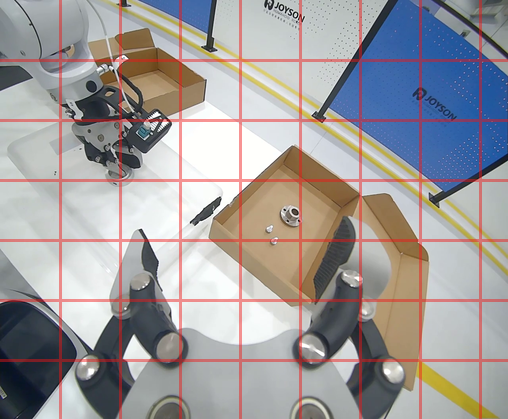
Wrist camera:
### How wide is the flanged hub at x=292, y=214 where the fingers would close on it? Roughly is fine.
5 centimetres

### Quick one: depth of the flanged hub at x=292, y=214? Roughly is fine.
43 centimetres

